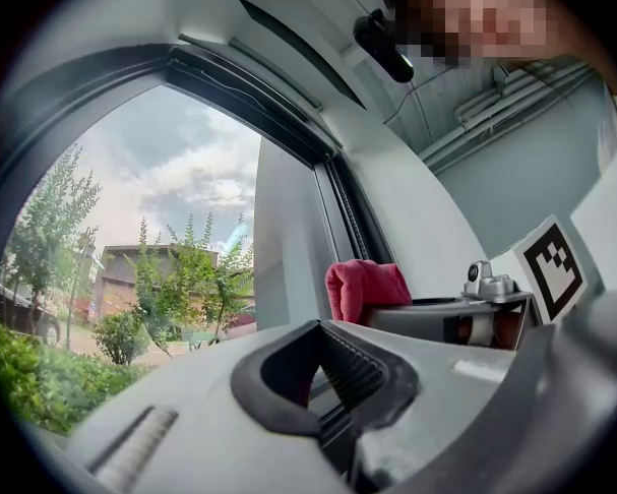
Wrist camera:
> Which of the spot at 178,265 and the spot at 333,350 is at the front, depth-wise?
The spot at 333,350
> For my depth test, please say which of the spot at 352,363 and the spot at 352,244 is the farther object.
The spot at 352,244
> Depth order question: does the spot at 234,260 come after the spot at 266,336 going away from the camera?
Yes
